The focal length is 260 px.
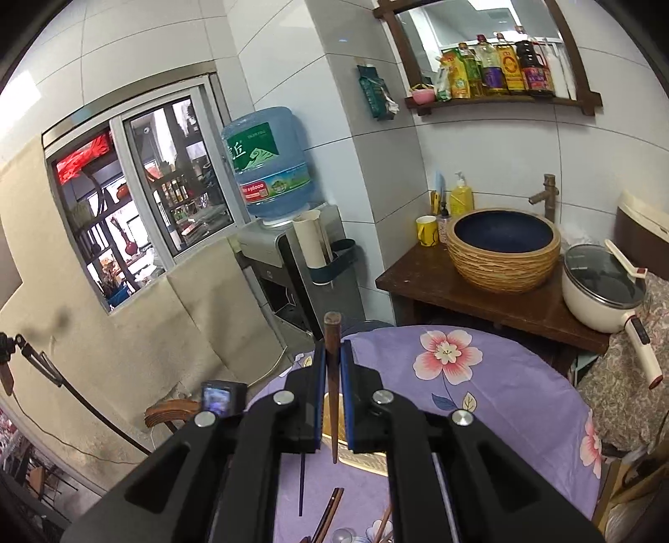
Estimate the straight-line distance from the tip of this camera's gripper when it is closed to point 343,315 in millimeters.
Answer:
957

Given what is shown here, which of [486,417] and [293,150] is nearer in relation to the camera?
[486,417]

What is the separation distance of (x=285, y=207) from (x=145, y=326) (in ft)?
2.390

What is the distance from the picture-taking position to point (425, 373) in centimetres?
50.4

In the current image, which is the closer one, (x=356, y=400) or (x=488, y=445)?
(x=488, y=445)

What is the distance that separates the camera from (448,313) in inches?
32.60

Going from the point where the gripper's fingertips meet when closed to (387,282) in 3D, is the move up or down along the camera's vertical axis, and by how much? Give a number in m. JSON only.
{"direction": "up", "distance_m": 0.040}

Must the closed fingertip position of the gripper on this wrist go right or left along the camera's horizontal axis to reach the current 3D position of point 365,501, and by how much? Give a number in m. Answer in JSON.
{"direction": "right", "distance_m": 0.052}

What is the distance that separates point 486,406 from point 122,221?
1.359 meters

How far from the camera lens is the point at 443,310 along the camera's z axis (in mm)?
847

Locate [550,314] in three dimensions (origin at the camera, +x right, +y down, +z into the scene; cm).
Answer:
(56.9, 8.3, 49.3)

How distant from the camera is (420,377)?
1.637ft

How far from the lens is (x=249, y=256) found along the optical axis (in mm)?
989

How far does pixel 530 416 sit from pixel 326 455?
0.394 meters

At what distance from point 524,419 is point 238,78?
58.29 inches

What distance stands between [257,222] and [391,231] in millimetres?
537

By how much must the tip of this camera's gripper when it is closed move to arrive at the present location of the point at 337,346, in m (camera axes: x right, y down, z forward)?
(0.000, -0.007, -0.012)

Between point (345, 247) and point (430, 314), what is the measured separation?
1.272 feet

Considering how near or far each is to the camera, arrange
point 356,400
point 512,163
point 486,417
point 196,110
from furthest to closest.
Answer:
point 196,110 > point 512,163 > point 486,417 > point 356,400

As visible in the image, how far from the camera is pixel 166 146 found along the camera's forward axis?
80.8 centimetres

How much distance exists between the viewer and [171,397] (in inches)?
35.80

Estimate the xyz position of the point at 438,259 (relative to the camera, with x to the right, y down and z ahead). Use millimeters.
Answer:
(382, -86, 879)

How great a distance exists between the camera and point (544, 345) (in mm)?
535

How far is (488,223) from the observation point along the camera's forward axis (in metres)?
0.785

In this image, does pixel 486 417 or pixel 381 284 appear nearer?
pixel 486 417

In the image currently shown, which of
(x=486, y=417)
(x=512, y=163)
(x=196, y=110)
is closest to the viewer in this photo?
(x=486, y=417)

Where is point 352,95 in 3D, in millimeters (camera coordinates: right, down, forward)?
(59, -594, 649)
